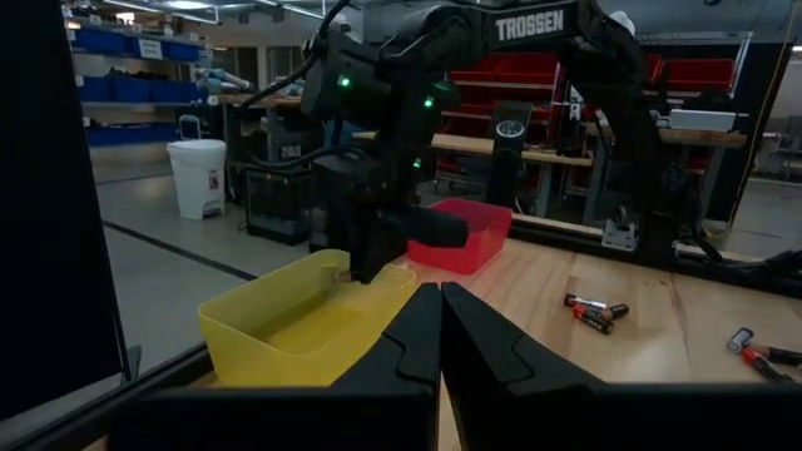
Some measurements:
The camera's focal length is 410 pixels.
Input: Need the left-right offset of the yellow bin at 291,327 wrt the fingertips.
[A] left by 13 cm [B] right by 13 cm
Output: A
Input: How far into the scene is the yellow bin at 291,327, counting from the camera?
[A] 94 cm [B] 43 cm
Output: B
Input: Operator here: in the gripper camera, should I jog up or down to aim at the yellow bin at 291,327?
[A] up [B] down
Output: B
